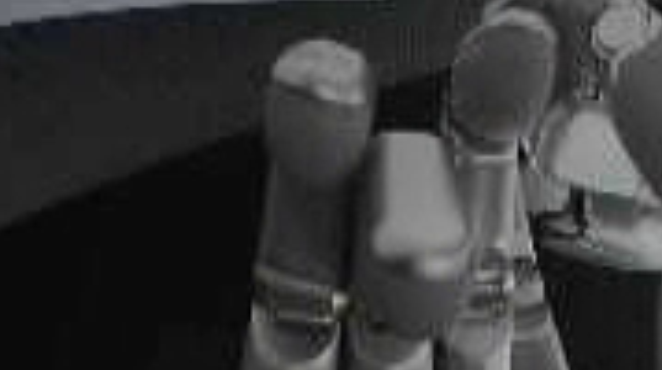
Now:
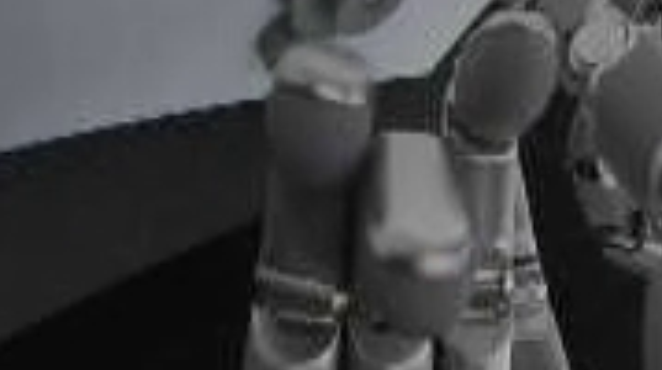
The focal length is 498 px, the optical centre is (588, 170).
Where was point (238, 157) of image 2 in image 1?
[168, 71]
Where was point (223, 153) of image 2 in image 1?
[151, 65]
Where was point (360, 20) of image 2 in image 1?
out of view
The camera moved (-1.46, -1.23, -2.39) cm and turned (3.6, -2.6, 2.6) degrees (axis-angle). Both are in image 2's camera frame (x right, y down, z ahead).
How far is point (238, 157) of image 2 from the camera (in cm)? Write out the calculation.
Match in image 1: (168, 71)
Lens distortion: too large to triangulate
Depth by eye ~ 23.7 cm
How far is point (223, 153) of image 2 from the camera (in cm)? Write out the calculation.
Match in image 1: (151, 65)
Lens distortion: too large to triangulate
Depth by eye ~ 22.3 cm
